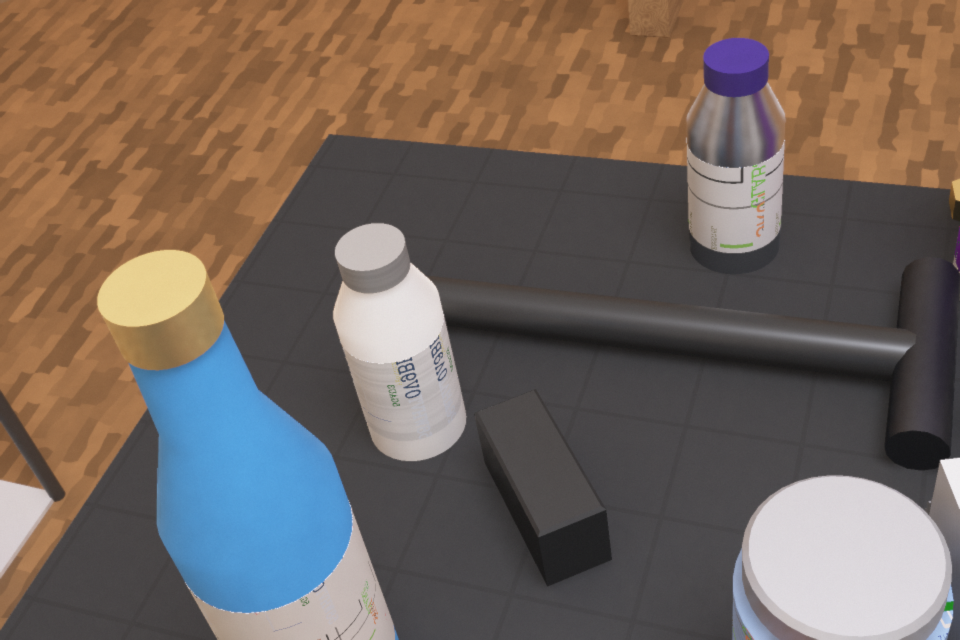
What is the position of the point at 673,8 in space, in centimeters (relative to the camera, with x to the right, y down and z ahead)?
(36.8, -59.2, 227.3)

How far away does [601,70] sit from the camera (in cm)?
223.1

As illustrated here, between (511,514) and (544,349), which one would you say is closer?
(511,514)

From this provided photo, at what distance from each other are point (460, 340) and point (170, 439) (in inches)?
11.20

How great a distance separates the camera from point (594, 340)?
59.2 cm

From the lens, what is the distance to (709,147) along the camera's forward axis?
22.63 inches

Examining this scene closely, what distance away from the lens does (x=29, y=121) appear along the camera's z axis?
2.39 m

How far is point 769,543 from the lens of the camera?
36.7cm

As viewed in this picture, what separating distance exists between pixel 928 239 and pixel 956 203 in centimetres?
2.4

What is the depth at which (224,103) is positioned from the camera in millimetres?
2334

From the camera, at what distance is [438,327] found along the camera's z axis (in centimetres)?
52.6

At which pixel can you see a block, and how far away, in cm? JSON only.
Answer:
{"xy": [544, 487], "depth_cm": 49.7}

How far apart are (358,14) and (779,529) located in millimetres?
2274

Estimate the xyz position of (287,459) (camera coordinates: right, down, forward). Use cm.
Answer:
(-5.9, 4.3, 36.6)

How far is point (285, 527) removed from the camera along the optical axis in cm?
36.7

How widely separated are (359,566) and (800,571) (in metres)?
0.15

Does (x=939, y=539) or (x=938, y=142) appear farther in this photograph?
(x=938, y=142)

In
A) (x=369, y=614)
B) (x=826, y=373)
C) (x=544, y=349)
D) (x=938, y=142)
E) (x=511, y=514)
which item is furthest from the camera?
(x=938, y=142)
